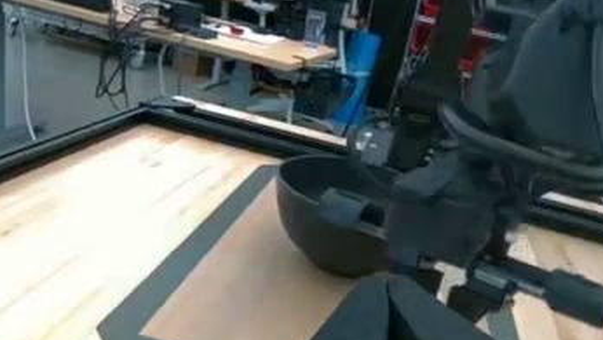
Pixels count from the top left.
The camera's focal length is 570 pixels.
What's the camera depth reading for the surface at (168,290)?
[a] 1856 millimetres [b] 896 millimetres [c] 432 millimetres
[c]

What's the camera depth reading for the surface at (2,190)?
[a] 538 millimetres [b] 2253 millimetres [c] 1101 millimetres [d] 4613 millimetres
[a]

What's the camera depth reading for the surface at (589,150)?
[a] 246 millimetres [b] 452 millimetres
[a]

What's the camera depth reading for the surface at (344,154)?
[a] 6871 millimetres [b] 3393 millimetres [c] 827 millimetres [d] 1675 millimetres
[c]

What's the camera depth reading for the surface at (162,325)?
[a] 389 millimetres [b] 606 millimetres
[a]

